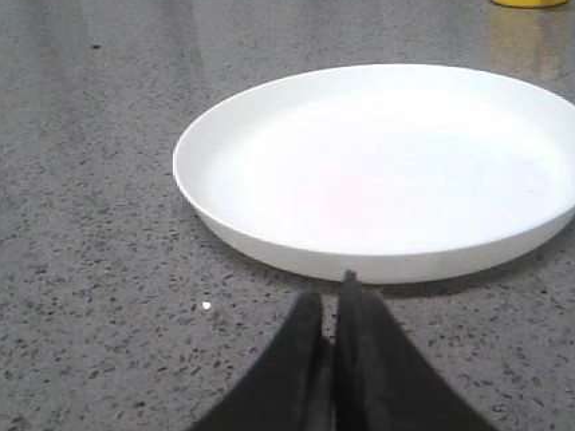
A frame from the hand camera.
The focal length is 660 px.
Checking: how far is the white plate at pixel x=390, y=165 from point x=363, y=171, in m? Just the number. 0.014
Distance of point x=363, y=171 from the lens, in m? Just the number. 0.299
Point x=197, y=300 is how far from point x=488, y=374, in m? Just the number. 0.101
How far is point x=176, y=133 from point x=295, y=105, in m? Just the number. 0.067
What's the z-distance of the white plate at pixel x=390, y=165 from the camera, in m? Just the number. 0.303
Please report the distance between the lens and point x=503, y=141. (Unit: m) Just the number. 0.312
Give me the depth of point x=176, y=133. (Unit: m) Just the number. 0.366
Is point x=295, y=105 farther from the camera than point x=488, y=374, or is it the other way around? point x=295, y=105
